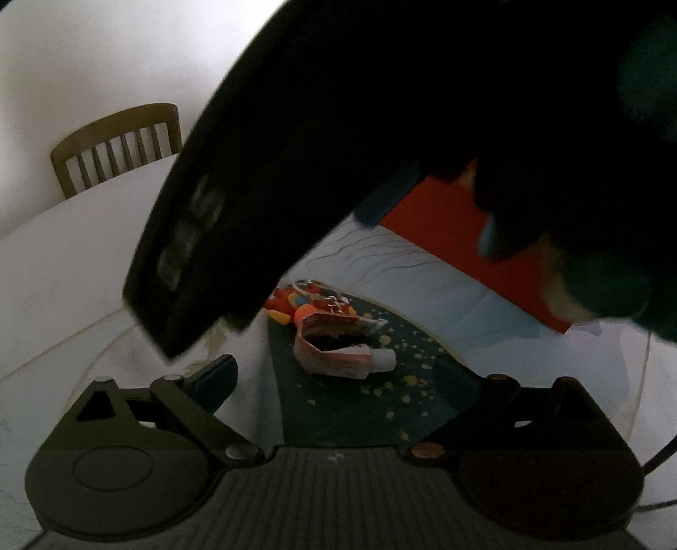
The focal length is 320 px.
Does the crumpled pink tube at <343, 353> lie beyond 30 centimetres of the camera? Answer: no
How far is pixel <447, 200> from the crumpled pink tube at <343, 353> (centimetres)? Tell me briefly. Answer: Roughly 13.1 centimetres.
What depth would a depth sensor at the camera report for pixel <447, 200> (centimetres)? Tell me briefly. Answer: Roughly 20.5 centimetres.
How far is pixel <163, 99> from where the picture was taken (centimetres)? Tell me briefly. Answer: Close to 82.4 centimetres.
Tell me the distance from the viewpoint to pixel <227, 34>. I need it in centimetres. Tell me briefly. Answer: 80.4 centimetres.
is the camera less than 40 centimetres away from pixel <592, 368> Answer: yes
is pixel <239, 359> nearer to camera compared to pixel <449, 245> Answer: yes
